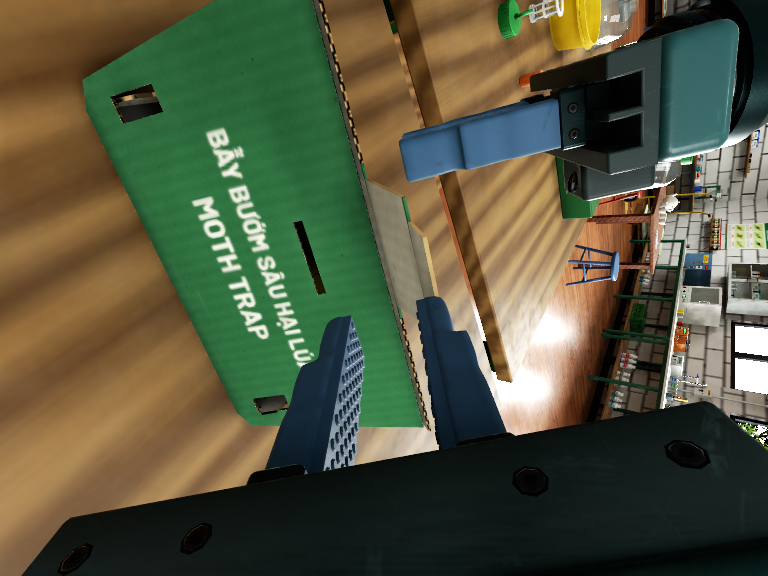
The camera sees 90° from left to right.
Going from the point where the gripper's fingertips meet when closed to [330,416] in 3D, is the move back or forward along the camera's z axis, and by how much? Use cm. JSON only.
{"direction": "back", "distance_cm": 5.5}

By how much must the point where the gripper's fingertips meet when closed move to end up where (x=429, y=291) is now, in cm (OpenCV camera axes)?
(1.7, -1.5, 1.1)

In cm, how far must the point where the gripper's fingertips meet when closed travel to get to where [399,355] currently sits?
8.8

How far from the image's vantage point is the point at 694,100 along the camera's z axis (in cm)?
14.9

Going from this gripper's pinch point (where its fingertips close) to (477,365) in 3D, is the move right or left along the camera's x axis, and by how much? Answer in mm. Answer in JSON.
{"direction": "right", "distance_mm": 22}

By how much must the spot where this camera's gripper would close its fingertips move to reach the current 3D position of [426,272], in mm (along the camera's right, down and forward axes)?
(15, -23, 6)

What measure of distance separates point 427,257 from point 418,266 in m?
0.012

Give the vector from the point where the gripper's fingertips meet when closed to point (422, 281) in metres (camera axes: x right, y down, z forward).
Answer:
(0.014, -0.019, 0.014)

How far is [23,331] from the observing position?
18.3cm

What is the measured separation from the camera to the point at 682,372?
5512mm

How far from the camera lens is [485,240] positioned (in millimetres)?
562

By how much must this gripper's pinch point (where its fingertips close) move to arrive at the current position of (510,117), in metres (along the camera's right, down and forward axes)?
(0.055, -0.094, 0.024)

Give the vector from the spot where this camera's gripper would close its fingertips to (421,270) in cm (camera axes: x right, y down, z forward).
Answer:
(1.4, -2.4, 1.1)

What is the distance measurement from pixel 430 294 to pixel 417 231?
0.091 ft

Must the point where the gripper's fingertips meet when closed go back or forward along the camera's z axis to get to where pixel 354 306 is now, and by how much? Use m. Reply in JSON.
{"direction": "forward", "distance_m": 0.073}

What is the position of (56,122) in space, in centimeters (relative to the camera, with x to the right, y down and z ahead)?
(-15.9, -8.0, 18.7)

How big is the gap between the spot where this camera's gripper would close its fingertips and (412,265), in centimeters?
3.4

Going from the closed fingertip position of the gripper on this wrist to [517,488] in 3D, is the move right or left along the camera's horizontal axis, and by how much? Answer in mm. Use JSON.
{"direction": "right", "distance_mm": 16}

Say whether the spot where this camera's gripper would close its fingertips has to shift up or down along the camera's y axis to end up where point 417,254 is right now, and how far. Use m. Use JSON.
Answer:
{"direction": "up", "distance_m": 0.030}
